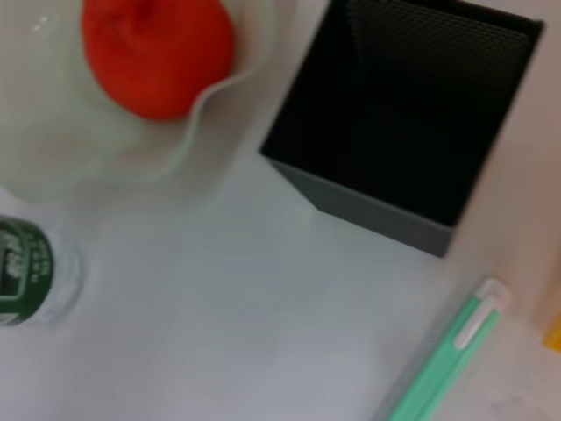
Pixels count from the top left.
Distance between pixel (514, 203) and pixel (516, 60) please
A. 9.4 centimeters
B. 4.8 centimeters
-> A. 9.4 centimeters
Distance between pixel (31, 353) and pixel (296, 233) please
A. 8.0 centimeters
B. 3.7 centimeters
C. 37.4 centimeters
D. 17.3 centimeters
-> D. 17.3 centimeters
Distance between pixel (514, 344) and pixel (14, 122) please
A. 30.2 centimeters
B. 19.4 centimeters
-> A. 30.2 centimeters
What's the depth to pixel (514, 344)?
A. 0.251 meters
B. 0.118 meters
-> A. 0.251 meters
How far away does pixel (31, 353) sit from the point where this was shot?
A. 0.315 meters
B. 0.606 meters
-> A. 0.315 meters
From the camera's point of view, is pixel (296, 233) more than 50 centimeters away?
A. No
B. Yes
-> A. No
